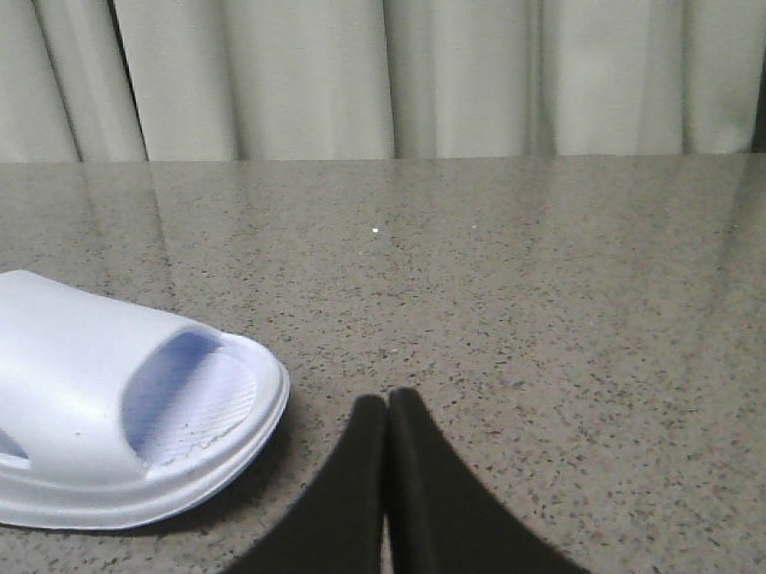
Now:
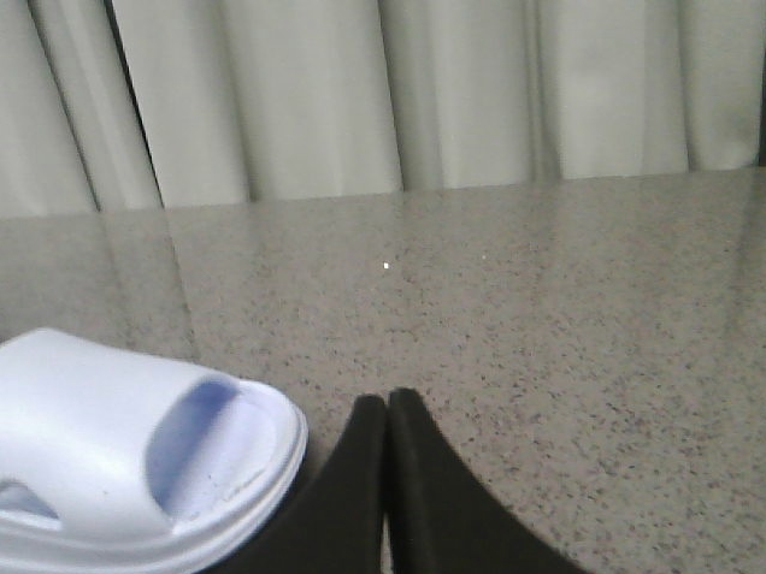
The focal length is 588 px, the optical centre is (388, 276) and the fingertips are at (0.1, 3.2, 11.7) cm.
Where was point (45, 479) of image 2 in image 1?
[15, 417]
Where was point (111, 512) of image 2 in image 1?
[82, 454]
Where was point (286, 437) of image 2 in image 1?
[268, 391]
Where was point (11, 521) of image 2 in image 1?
out of view
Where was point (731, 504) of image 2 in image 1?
[708, 476]
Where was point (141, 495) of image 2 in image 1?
[115, 439]
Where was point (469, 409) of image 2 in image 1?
[453, 373]
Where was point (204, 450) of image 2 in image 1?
[182, 399]
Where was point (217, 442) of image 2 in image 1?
[196, 392]
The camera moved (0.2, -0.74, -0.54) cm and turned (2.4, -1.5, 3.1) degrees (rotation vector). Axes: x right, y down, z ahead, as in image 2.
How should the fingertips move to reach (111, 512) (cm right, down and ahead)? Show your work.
In image 1: (82, 454)
Lens distortion: small
With the camera's turn undone = (82, 454) rotated by (-2.4, 1.5, -3.1) degrees = (108, 495)
Shift in y = 495 − 512 = -17 px
Pixels from centre = 495 − 276 = 219 px
Depth = (focal length × move down − pixels from centre × move ahead) ÷ shift = (588 × (-0.74) − 219 × (-0.54)) ÷ (-17) = (-435.12 − (-118.26)) ÷ (-17) = -316.86 ÷ (-17) = 18.6 cm
Right of the camera = (x − centre x) × depth ÷ focal length = (111 − 388) × 18.6 ÷ 588 = -8.8 cm
Down from the camera = (y − centre y) × depth ÷ focal length = (512 − 276) × 18.6 ÷ 588 = 7.5 cm
From the fingertips = (right, down, depth) − fingertips = (-8.8, 7.5, 18.6) − (0.1, 3.2, 11.7) = (-8.9, 4.3, 6.9) cm
Is that point where the fingertips would close? no
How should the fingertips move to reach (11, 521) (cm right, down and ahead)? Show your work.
In image 1: out of view, so can't triangulate
Depth ≈ 19.6 cm
Right of the camera = (x − centre x) × depth ÷ focal length = (11 − 388) × 19.6 ÷ 588 = -12.6 cm
Down from the camera = (y − centre y) × depth ÷ focal length = (521 − 276) × 19.6 ÷ 588 = 8.2 cm
From the fingertips = (right, down, depth) − fingertips = (-12.6, 8.2, 19.6) − (0.1, 3.2, 11.7) = (-12.7, 5.0, 7.9) cm
Is that point where the fingertips would close? no
